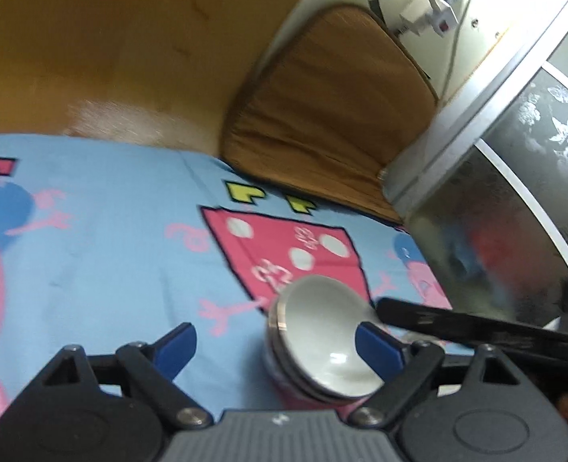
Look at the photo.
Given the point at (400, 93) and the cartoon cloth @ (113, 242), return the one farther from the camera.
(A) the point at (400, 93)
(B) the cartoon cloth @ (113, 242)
A
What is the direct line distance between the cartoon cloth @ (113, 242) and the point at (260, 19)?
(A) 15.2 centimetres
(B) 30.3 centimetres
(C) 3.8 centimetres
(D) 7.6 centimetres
B
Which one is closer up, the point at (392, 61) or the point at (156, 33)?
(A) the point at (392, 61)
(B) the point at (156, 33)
B
